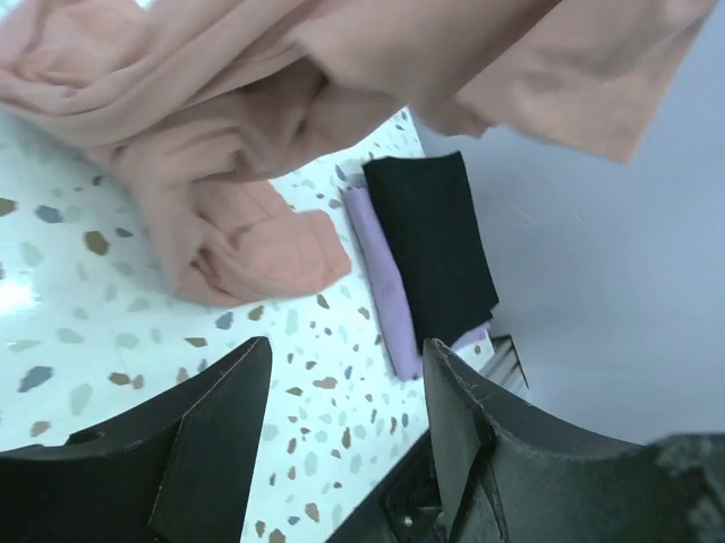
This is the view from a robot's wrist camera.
**Question:** Along the viewing direction, how far away is the surface at (225, 227)? (in centimeters) Roughly is fine.
**Answer:** Roughly 38cm.

**Question:** Does the camera see the surface at (548, 209) at a greater distance than the surface at (96, 293)? Write 1 for yes and 0 for no.
**Answer:** 1

**Question:** Does the surface at (630, 345) sit beyond the 30cm mark from the camera? Write 1 for yes and 0 for no.
**Answer:** 1

**Question:** The surface at (458, 503) and the surface at (150, 287): how much farther off is the second one? (in centimeters) Roughly is fine.
**Answer:** That's about 24cm.

**Question:** distance from the surface at (657, 343) to the surface at (225, 227)? (in centimeters) Roughly is fine.
**Answer:** About 59cm.

**Question:** What's the depth of the surface at (657, 343) in this frame? (in centimeters) Roughly is fine.
**Answer:** The depth is 61cm.

**Question:** Please give distance of the surface at (548, 209) from the surface at (630, 345). (in centimeters) Roughly is fine.
**Answer:** approx 23cm

